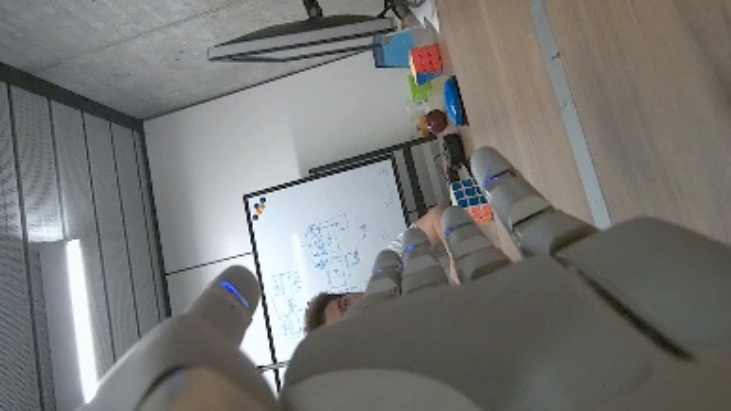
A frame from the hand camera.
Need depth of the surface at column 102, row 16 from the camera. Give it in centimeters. 146.8 centimeters.
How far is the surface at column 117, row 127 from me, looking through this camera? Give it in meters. 2.181 meters.
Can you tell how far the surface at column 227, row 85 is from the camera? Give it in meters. 2.260 meters.
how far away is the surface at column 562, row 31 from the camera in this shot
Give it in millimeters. 220 millimeters.
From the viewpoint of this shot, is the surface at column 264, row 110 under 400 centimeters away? Yes.
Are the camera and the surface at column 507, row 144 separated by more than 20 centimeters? Yes.
